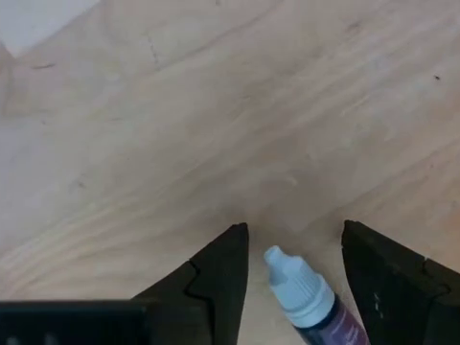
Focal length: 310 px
sideways + vertical offset from gripper axis to the food coloring bottle near <311, 306>
Approximately 0.5 centimetres right and 1.7 centimetres down.
how much sideways and how much vertical for the gripper to target the pale cap near <289, 276>
0.2 centimetres left and 1.0 centimetres down.
